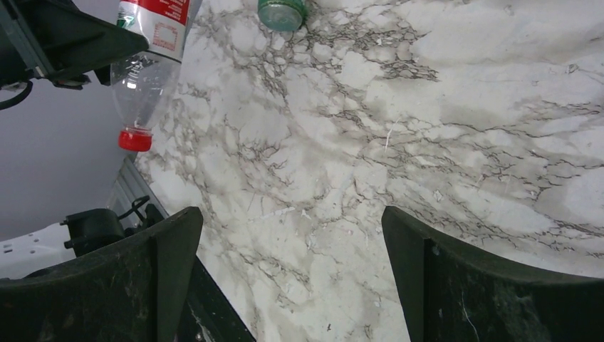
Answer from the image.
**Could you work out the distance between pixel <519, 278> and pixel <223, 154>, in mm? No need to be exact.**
481 mm

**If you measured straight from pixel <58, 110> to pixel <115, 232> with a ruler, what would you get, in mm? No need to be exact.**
322 mm

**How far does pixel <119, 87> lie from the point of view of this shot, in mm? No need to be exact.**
300 mm

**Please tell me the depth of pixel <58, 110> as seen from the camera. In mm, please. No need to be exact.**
604 mm

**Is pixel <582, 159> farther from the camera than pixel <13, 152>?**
nope

